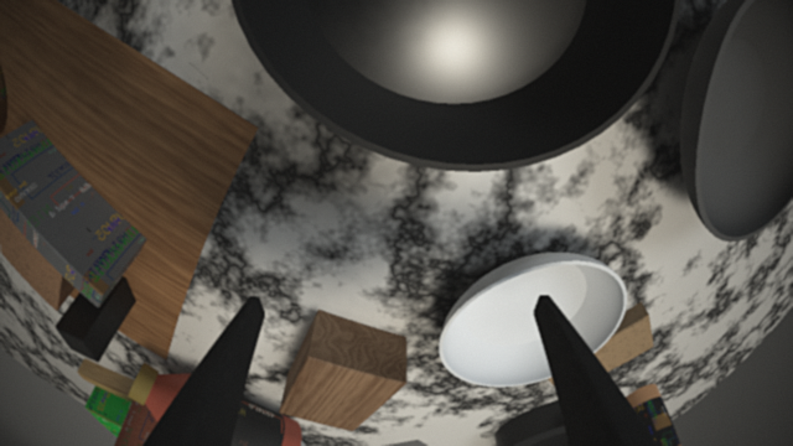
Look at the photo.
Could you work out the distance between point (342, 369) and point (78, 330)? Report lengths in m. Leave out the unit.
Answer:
0.145
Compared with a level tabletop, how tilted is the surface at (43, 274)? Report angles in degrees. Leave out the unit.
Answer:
0
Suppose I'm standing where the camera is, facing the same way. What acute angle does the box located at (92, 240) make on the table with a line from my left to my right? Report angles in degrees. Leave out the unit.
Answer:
49
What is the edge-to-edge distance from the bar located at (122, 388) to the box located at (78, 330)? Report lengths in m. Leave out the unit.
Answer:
0.144
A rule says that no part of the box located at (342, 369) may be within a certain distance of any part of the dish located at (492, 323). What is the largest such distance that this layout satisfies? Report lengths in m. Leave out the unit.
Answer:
0.018
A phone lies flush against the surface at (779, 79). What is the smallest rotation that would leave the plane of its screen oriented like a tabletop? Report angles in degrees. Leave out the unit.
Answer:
32
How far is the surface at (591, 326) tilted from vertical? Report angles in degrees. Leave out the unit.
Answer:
36
